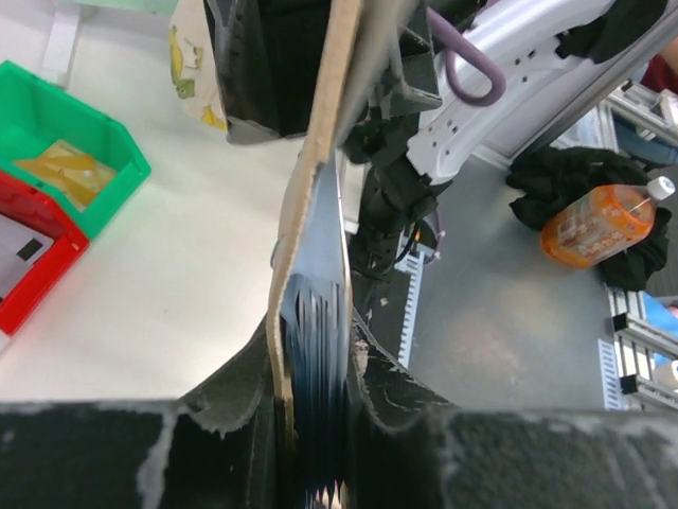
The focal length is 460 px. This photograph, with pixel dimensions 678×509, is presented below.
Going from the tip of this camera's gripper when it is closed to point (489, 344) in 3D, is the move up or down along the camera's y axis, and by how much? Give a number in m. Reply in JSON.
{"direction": "down", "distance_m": 0.111}

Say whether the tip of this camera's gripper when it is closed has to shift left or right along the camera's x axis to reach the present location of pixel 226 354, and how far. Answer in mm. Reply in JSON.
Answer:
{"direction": "left", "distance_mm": 119}

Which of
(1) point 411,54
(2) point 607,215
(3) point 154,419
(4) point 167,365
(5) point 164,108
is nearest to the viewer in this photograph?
(3) point 154,419

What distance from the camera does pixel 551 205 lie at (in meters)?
0.806

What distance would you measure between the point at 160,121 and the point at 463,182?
51.1 cm

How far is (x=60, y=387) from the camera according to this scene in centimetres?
42.8

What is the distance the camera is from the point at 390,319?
2.031 feet

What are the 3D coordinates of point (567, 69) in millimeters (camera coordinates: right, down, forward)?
(215, -175, 440)

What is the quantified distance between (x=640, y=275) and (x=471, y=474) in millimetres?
969

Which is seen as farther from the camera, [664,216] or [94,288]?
[664,216]

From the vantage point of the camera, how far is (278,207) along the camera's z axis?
24.88 inches

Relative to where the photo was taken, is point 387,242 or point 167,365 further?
point 387,242

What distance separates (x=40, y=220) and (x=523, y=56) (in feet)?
1.622

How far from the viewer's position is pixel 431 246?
2.329 feet

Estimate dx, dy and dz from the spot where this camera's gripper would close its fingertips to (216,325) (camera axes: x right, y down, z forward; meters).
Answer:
(-0.133, 0.062, 0.372)

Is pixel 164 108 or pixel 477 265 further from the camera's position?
pixel 477 265

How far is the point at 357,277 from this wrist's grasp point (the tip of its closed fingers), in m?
0.479

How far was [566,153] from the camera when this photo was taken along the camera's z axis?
33.93 inches

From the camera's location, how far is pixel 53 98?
1.620 feet

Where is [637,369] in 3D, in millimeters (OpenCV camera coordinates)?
(493, 190, 774)

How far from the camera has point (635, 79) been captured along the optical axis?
137.5 centimetres

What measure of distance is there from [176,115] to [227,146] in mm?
83

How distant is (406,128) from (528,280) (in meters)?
0.515

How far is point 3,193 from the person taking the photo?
1.428 ft

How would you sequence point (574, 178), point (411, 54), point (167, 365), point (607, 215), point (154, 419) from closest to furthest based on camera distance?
point (154, 419) → point (411, 54) → point (167, 365) → point (607, 215) → point (574, 178)

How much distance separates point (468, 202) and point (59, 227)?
0.620 meters

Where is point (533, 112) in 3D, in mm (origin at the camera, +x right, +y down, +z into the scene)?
(344, -252, 826)
